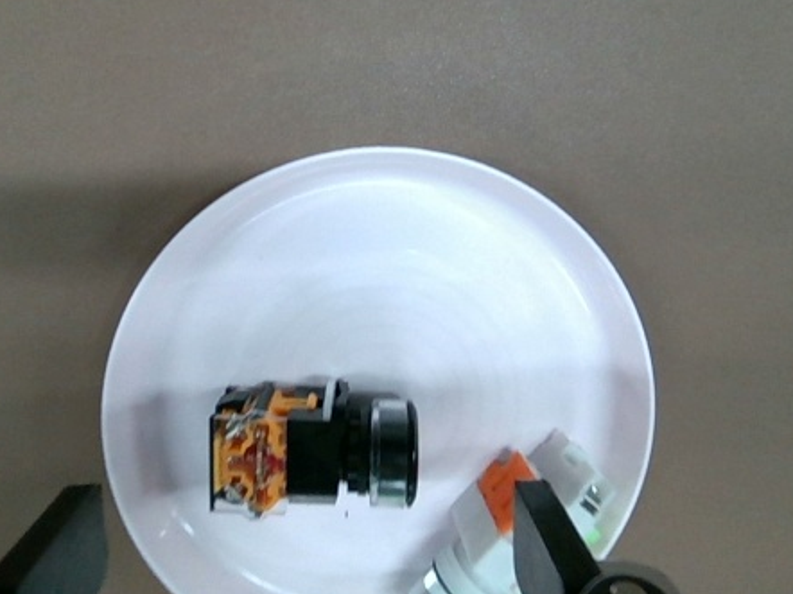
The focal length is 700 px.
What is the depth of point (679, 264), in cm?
24.7
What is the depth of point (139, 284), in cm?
23.9
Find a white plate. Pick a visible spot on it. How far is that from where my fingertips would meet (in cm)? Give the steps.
Where the fingertips would meet: at (308, 494), depth ≈ 16.4 cm
White plate: at (408, 273), depth ≈ 23.9 cm
Ahead = object depth - fingertip depth = 23.9 - 16.4 = 7.5 cm
Right of the fingertips ≈ 2.9 cm
Down from the fingertips ≈ -4.9 cm
Distance = sqrt(ahead^2 + right^2 + down^2) = sqrt(7.5^2 + 2.9^2 + (-4.9)^2) = 9.4 cm
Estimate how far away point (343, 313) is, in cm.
24.1
